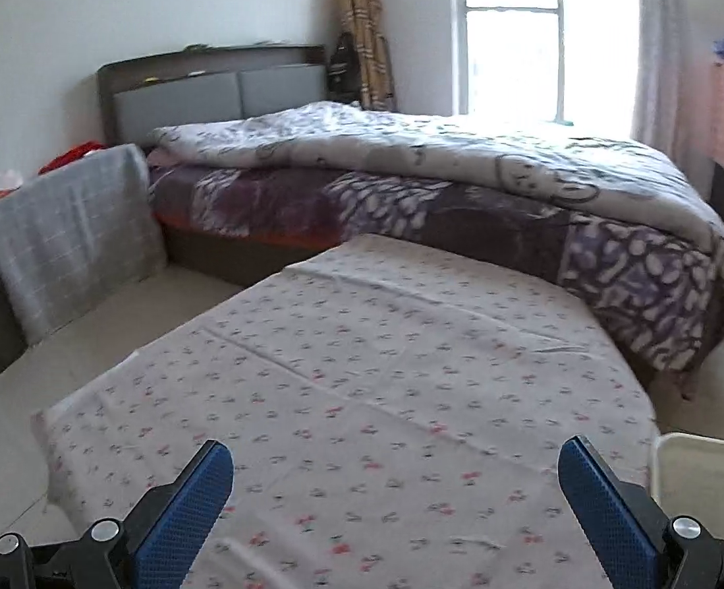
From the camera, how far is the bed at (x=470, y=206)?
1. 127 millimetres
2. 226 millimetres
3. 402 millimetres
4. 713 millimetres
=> 4
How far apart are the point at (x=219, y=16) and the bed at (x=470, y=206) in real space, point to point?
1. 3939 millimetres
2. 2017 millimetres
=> 2
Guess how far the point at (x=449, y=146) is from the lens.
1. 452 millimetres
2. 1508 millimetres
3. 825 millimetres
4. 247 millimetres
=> 3
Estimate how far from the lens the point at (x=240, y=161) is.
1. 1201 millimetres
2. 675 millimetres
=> 1
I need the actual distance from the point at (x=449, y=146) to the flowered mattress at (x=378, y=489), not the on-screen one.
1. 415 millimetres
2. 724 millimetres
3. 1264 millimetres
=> 2
